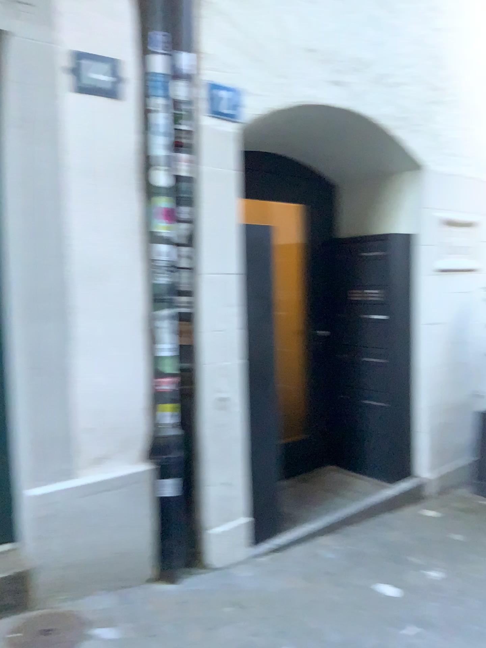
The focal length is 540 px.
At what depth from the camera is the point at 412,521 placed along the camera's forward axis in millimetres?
3352

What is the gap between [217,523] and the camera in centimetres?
279

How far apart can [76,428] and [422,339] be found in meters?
2.42

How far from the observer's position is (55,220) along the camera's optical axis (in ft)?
7.13

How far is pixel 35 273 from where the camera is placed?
2191 mm

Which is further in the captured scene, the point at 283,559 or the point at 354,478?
the point at 354,478

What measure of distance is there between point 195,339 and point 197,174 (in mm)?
772

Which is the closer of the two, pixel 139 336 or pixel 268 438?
pixel 139 336

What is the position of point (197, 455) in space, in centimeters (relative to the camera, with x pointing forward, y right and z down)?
(251, -21, 65)

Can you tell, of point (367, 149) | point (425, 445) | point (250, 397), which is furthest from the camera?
point (425, 445)

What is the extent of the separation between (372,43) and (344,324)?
5.65 feet

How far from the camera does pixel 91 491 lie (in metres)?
2.27

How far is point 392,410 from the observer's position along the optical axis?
390 cm

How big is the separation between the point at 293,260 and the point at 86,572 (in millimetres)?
1827

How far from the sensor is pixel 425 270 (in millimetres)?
3691

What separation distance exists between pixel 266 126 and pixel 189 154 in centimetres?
80

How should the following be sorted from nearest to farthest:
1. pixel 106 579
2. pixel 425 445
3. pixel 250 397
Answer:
pixel 106 579
pixel 250 397
pixel 425 445

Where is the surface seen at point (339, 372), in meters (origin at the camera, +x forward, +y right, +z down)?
(3.79, 0.68, 0.39)

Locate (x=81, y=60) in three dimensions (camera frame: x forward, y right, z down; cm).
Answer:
(213, -64, -101)

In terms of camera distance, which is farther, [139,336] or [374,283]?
[374,283]

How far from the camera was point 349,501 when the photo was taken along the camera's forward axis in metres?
3.42

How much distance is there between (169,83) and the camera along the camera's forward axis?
2.49 metres

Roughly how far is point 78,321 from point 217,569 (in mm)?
1369
